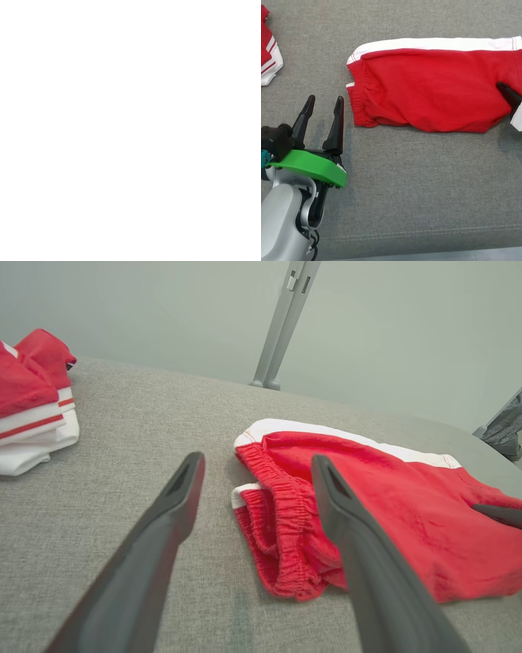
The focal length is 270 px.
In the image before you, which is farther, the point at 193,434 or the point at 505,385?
the point at 505,385

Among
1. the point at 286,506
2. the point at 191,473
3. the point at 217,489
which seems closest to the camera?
the point at 191,473

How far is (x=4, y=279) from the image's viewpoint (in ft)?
1.371

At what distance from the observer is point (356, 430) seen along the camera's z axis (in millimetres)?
363

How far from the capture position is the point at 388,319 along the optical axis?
664mm

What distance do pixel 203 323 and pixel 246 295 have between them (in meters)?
0.108

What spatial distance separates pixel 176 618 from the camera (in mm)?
135

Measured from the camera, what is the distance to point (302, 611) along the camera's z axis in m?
0.160

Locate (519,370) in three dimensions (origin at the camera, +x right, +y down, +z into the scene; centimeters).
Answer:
(86.4, -28.8, 88.2)

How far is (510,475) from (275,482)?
1.636 ft

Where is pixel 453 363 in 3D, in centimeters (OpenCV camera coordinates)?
(58.5, -28.4, 80.9)

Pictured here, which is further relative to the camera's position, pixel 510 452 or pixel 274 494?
pixel 510 452

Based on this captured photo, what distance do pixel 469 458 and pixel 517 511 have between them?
0.731ft

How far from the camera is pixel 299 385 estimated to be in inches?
29.17

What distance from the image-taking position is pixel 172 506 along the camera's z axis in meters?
0.076

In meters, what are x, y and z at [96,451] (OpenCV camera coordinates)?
(-0.122, -0.004, 0.189)

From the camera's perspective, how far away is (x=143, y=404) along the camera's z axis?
0.252 meters

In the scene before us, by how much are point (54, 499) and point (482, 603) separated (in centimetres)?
32.0

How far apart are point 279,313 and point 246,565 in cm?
57.8

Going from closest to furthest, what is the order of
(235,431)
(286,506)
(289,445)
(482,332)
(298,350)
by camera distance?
(286,506), (289,445), (235,431), (298,350), (482,332)

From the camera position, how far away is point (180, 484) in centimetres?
8.8

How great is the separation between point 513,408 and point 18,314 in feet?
6.221

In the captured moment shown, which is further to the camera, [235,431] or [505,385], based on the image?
[505,385]
